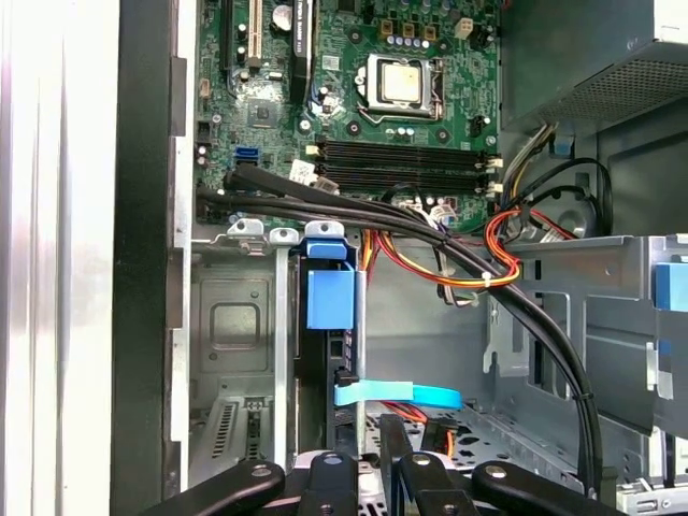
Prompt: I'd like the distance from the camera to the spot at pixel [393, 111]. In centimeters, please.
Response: Roughly 34.1cm from the viewpoint.

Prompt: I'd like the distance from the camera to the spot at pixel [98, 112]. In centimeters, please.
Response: Close to 31.8cm.

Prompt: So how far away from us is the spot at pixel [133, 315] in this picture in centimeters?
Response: Roughly 15.8cm.

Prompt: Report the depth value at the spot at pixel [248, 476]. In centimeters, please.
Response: Looks like 9.9cm.

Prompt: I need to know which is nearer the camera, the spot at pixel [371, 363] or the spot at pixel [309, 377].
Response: The spot at pixel [309, 377] is closest.

